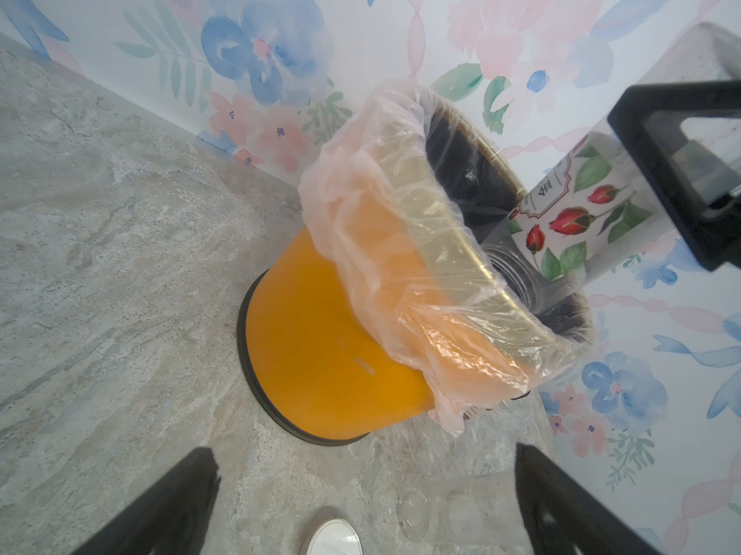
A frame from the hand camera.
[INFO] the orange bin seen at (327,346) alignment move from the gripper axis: left by 3.1 cm and down by 6.5 cm
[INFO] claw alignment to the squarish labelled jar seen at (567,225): right by 10.4 cm and up by 4.0 cm
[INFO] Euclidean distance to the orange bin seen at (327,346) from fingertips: 15.3 cm
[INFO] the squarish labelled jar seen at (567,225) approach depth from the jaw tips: 9.4 cm
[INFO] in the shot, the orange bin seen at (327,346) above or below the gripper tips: above
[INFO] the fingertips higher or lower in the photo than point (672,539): higher
